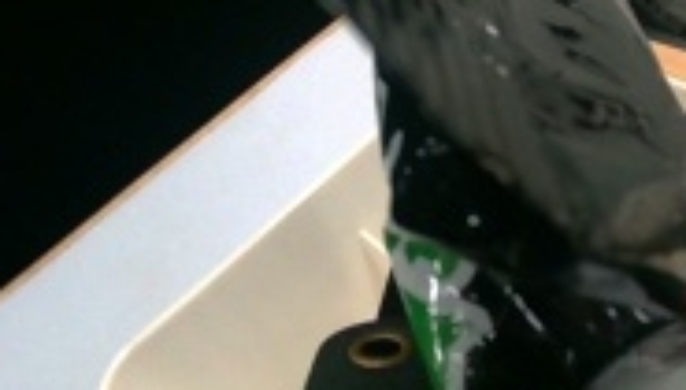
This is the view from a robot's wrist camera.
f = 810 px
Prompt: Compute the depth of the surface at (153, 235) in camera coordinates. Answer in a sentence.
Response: The depth of the surface at (153, 235) is 52.8cm.

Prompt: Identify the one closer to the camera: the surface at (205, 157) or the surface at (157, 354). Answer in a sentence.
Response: Of the surface at (205, 157) and the surface at (157, 354), the camera is closer to the surface at (157, 354).

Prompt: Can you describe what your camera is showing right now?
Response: A shiny black plastic package with a green and white patch is in front of a pale tray or bin, with a dark piece that has a metal-rimmed hole near the bottom.

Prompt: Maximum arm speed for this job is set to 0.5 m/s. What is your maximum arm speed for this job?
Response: 0.5 m/s

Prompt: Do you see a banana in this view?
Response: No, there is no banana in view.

